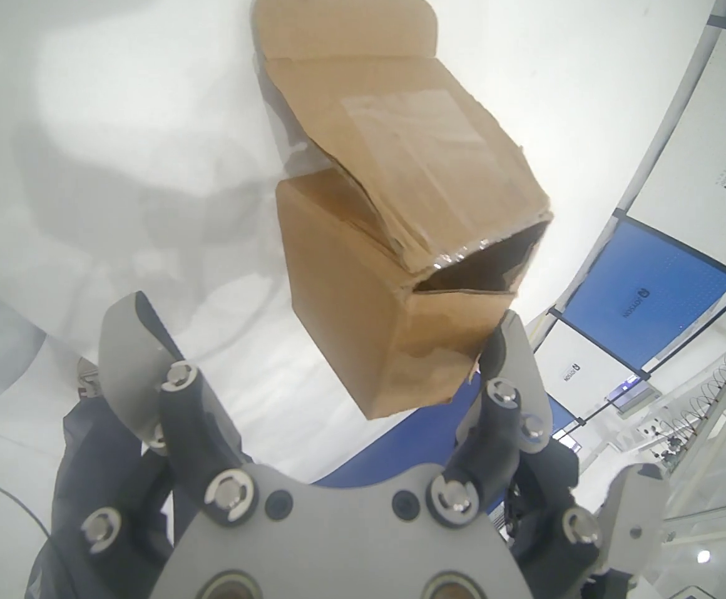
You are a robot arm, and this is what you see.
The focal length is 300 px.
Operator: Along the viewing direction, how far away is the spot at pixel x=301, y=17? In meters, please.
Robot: 0.092 meters
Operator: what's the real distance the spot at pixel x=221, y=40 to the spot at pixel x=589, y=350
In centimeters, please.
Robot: 430.0 centimeters
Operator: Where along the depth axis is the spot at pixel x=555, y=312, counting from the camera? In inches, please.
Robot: 144.4 inches
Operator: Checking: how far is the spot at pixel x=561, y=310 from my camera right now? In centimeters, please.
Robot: 360.1 centimeters
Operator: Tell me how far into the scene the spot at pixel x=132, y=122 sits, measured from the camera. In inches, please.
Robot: 3.3 inches
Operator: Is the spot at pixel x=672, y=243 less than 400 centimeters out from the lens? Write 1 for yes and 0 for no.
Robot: 1
